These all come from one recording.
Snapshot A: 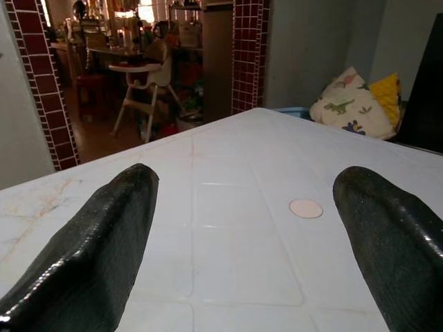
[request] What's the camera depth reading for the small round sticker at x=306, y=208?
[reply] 41.9 cm
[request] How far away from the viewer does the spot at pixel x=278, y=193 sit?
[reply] 45.8 cm
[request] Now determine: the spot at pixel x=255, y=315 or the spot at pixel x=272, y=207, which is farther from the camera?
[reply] The spot at pixel x=272, y=207
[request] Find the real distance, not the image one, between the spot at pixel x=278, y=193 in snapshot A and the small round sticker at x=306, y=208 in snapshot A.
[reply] 5.5 cm
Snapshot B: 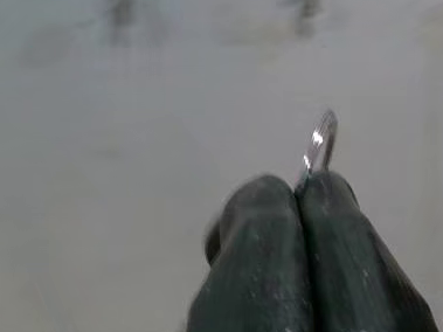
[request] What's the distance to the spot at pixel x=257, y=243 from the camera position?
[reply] 6.8 cm
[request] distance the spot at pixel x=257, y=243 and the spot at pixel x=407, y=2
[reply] 59.7 cm
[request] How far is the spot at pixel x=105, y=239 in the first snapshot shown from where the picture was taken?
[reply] 6.1 cm
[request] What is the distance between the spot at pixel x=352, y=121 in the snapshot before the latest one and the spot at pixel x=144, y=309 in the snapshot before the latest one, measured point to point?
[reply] 109.5 cm
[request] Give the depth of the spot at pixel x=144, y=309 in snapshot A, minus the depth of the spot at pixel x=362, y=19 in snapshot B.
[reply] -31.8 cm
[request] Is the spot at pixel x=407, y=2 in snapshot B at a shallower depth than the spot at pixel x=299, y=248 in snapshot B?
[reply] No
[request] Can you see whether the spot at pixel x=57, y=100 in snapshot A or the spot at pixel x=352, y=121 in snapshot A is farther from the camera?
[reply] The spot at pixel x=352, y=121 in snapshot A
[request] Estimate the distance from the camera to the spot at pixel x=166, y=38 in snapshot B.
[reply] 62.1 cm
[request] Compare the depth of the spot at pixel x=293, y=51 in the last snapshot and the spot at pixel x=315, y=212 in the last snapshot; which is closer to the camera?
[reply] The spot at pixel x=315, y=212 in the last snapshot
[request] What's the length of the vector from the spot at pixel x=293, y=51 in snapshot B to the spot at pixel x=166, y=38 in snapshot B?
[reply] 16.4 cm
